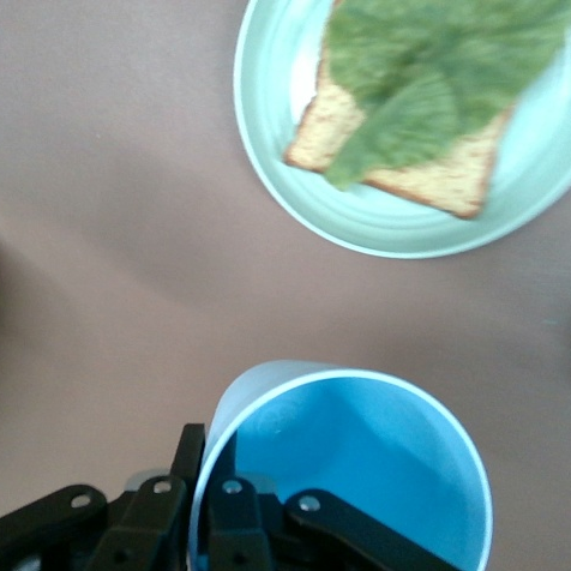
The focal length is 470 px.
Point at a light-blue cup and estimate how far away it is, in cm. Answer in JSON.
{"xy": [358, 434], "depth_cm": 19.3}
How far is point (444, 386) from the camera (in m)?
0.316
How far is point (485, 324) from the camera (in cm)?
29.8
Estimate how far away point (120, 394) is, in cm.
38.2
